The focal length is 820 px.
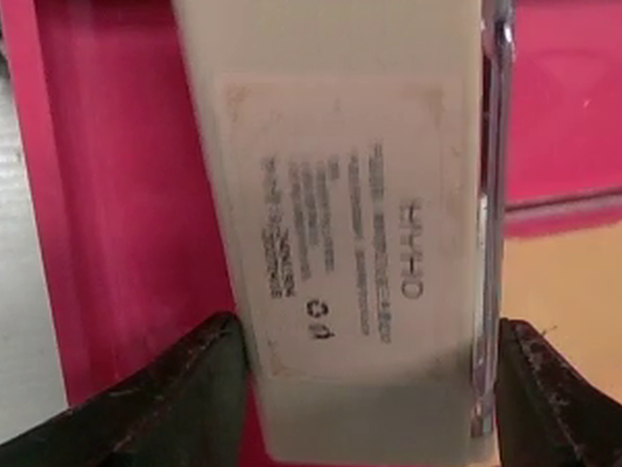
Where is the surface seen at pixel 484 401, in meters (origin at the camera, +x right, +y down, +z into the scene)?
(0.032, 0.031, 0.146)

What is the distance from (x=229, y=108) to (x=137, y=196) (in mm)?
49

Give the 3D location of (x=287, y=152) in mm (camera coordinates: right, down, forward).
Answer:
(-3, -12, 123)

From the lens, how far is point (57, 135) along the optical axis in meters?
0.14

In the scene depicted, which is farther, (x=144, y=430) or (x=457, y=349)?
(x=457, y=349)

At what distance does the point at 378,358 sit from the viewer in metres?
0.14

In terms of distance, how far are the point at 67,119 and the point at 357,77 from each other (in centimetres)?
5.8

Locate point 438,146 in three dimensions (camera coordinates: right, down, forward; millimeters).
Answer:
(19, -13, 119)

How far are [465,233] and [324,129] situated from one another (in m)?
0.03

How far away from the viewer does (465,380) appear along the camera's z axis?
0.14m

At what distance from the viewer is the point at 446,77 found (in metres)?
0.11

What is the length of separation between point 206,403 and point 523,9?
116 mm

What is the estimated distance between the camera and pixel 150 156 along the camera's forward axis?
16.2cm

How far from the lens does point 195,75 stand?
0.390 ft

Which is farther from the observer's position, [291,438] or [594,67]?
[594,67]

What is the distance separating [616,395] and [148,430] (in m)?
0.15

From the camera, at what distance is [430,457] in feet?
0.50

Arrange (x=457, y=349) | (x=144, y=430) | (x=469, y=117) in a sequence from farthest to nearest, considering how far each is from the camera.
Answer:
(x=457, y=349) > (x=469, y=117) > (x=144, y=430)

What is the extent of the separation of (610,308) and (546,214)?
3.2cm

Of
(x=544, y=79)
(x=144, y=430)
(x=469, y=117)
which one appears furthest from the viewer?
(x=544, y=79)

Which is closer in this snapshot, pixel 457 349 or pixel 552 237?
pixel 457 349

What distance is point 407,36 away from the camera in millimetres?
111

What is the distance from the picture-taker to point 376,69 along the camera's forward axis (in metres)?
0.11
